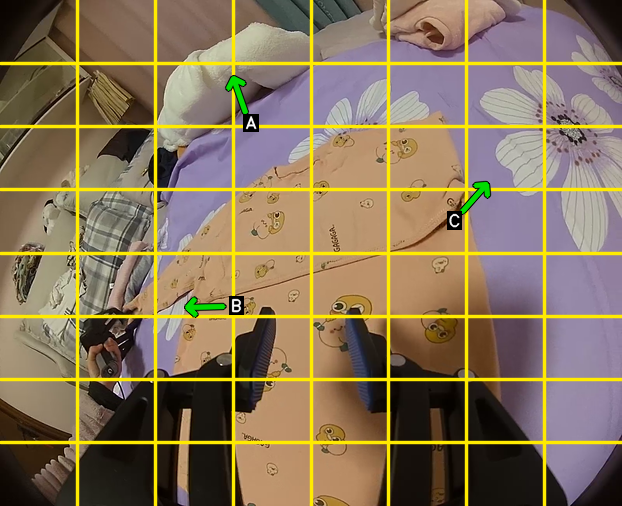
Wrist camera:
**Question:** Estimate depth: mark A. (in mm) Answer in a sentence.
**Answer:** Its depth is about 365 mm.

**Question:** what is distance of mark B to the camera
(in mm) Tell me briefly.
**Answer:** Roughly 334 mm from the viewpoint.

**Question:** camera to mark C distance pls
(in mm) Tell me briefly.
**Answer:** 157 mm or so.

